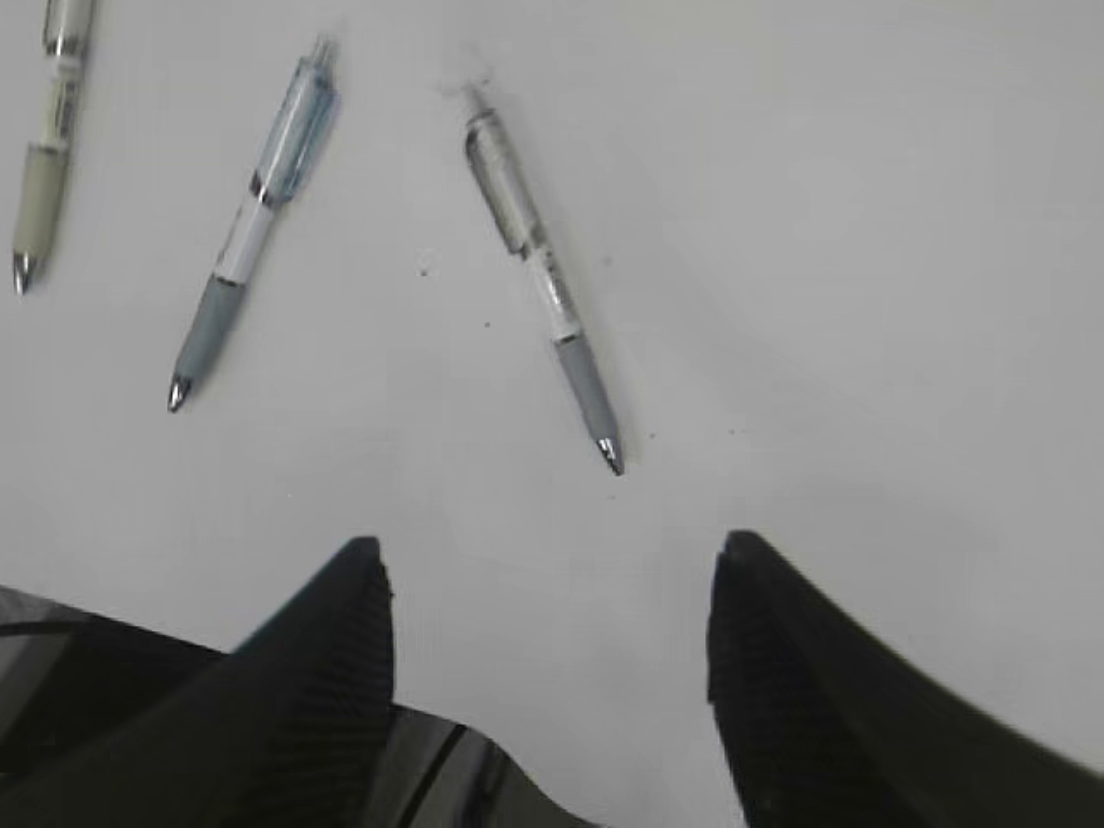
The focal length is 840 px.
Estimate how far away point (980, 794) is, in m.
0.062
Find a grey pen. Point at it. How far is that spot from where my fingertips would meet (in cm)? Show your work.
Where the fingertips would meet: at (547, 558), depth ≈ 12.1 cm
Grey pen: at (489, 150), depth ≈ 29.6 cm
Forward = object depth - fingertip depth = 29.6 - 12.1 = 17.5 cm
Right of the fingertips ≈ -2.2 cm
Down from the fingertips ≈ -10.6 cm
Total distance = √(forward² + right² + down²) = √(17.5² + (-2.2)² + (-10.6)²) = 20.6 cm
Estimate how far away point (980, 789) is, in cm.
6.3
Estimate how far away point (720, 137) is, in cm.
30.0
